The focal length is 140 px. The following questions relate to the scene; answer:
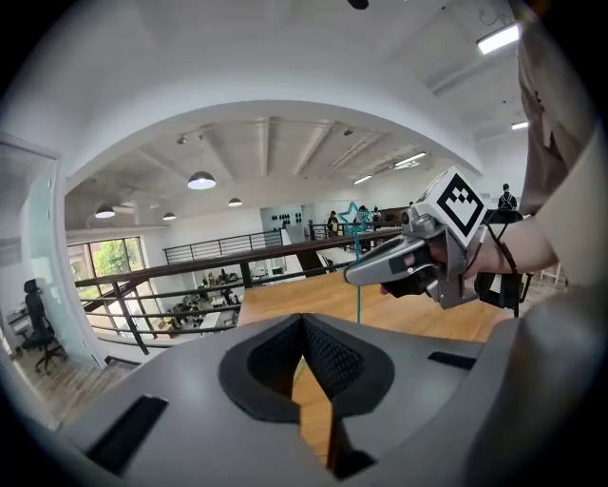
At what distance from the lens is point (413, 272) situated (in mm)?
136

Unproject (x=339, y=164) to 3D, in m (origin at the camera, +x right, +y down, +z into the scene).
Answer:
(1.435, -3.139, 5.125)

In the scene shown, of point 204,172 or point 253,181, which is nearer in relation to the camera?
point 204,172

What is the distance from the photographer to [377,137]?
10.680 ft

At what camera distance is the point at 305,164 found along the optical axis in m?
5.238

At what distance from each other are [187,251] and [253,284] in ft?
22.107

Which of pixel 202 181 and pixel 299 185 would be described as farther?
pixel 299 185

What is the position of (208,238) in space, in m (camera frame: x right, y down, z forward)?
(-4.302, -0.254, 5.842)

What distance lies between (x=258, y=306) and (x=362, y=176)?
726.8cm

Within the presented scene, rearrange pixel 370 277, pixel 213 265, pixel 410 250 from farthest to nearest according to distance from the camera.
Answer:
pixel 213 265, pixel 370 277, pixel 410 250

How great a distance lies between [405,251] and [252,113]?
142.0 centimetres

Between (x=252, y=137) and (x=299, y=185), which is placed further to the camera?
(x=299, y=185)

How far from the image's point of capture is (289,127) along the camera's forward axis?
3187mm

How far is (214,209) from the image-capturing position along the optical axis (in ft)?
18.277

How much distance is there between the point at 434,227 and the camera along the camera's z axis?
0.127 meters

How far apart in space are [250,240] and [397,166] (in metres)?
6.815

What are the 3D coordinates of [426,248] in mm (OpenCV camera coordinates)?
(136, 5, 131)

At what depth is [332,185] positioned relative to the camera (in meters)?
6.965

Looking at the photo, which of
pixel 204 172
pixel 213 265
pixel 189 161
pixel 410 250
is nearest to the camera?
pixel 410 250

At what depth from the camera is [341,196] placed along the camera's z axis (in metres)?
7.126

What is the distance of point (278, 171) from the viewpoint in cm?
578.9

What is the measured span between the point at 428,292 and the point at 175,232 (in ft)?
25.742

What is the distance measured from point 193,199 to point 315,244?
6611 mm
